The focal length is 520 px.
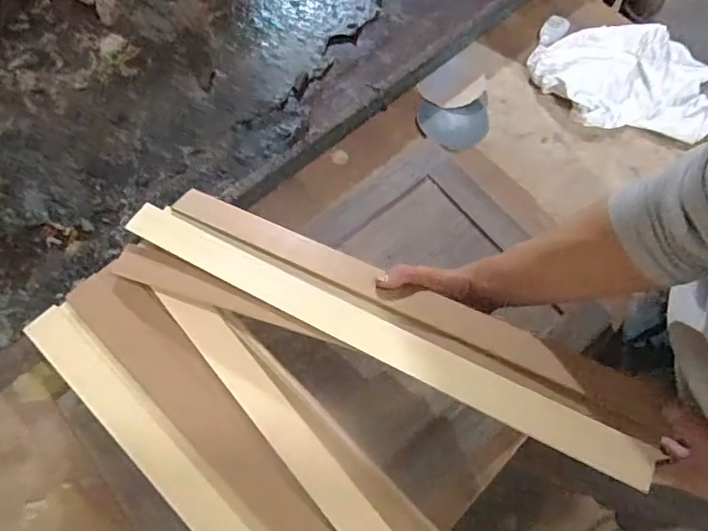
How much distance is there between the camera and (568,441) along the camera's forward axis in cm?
48.0

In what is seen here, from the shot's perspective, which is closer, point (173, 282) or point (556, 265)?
point (556, 265)

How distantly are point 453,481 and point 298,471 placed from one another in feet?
0.729

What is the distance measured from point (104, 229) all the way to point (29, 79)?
312 mm

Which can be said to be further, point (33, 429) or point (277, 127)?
point (277, 127)

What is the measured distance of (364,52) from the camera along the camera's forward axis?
915mm

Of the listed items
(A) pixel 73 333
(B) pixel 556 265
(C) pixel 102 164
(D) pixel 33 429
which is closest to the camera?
(B) pixel 556 265

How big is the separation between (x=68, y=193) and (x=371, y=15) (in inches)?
23.06

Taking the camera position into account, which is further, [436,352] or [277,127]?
[277,127]

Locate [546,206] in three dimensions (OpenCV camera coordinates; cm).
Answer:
(29.9, -9.2, 81.1)

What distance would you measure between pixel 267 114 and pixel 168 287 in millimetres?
391

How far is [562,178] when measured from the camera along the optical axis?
33.01 inches

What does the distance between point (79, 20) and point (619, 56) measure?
36.16 inches

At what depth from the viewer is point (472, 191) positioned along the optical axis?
31.82 inches

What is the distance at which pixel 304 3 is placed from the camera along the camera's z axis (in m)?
0.938

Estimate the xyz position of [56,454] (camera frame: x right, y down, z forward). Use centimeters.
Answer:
(-37.3, 23.8, 65.2)

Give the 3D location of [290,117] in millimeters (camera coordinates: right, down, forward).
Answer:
(-105, -245, 861)

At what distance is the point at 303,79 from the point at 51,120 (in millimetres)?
405

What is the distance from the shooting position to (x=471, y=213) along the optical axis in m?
0.796

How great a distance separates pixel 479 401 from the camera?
20.06 inches

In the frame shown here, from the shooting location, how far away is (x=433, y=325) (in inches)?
21.36

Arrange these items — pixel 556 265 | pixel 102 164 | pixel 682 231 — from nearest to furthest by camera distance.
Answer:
pixel 682 231 < pixel 556 265 < pixel 102 164

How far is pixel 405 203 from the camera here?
31.70 inches
